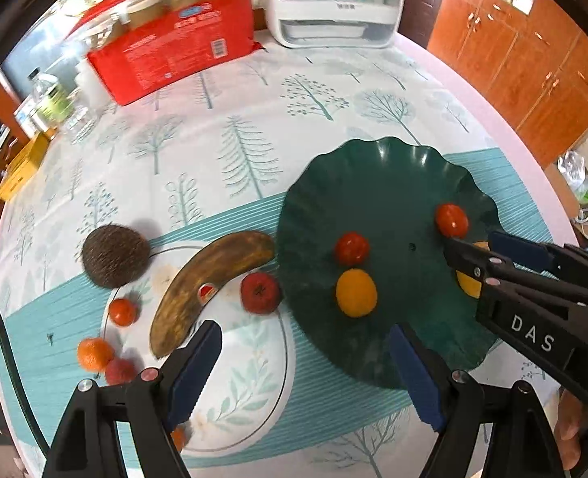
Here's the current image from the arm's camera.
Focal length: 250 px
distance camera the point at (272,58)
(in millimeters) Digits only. 365
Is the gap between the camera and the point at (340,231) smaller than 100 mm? nope
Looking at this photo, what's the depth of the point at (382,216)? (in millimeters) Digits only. 222
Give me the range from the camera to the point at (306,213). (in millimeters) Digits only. 213
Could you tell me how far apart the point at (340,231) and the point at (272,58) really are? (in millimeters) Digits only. 365
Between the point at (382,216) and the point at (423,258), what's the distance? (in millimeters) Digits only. 55
